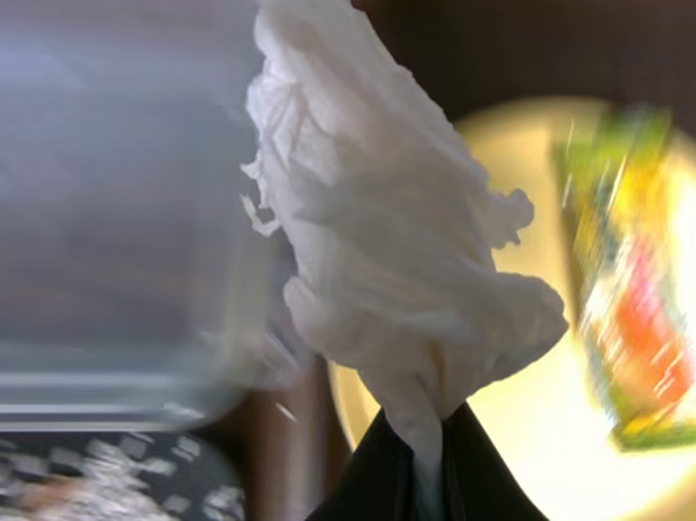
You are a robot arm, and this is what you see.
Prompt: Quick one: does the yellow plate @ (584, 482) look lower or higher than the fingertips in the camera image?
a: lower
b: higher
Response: a

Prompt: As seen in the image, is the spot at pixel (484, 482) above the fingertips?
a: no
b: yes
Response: a

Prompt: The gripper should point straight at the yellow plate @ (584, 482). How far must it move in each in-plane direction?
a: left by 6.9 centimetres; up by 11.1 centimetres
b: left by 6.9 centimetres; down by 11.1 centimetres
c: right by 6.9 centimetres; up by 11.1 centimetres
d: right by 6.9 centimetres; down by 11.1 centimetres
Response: d

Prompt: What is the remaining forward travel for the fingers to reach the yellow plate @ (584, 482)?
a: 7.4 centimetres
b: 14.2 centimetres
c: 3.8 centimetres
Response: a

